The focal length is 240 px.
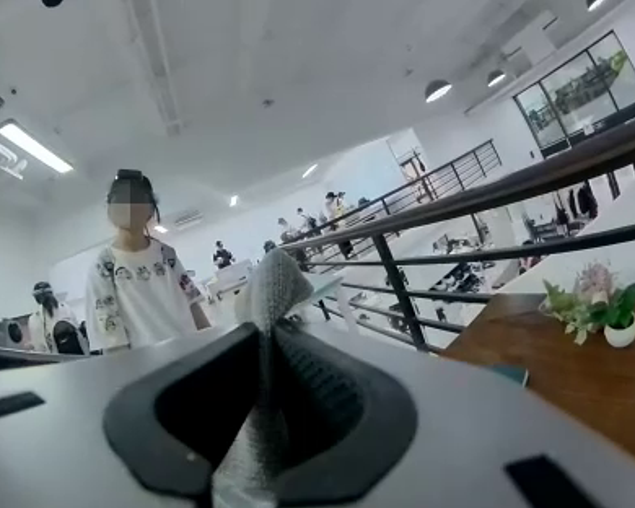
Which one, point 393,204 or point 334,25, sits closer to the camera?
point 334,25

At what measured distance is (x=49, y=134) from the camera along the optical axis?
164.4cm

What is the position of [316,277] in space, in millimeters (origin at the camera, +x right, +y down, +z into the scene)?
(-4, 171, 1818)

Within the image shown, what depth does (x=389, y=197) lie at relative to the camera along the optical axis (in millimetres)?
4891

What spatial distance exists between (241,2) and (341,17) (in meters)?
1.35

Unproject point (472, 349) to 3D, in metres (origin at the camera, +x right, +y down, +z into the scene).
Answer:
(0.348, 0.219, 0.527)

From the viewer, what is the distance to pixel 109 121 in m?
2.08

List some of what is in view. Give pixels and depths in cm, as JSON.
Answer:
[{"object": "cloth", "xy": [269, 297], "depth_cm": 10.9}]

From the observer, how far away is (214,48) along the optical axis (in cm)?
193.7

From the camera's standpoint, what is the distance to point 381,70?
3.61 m

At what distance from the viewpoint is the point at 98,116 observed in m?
1.90

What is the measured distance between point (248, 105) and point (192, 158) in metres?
1.22

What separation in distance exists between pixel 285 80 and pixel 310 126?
0.89 m

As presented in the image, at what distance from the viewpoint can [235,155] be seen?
140.11 inches

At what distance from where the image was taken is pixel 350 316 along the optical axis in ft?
5.29

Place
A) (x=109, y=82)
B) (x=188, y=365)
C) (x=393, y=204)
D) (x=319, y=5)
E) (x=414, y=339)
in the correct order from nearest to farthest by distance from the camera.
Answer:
(x=188, y=365) → (x=414, y=339) → (x=109, y=82) → (x=319, y=5) → (x=393, y=204)

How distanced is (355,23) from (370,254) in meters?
3.62

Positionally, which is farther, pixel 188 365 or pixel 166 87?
pixel 166 87
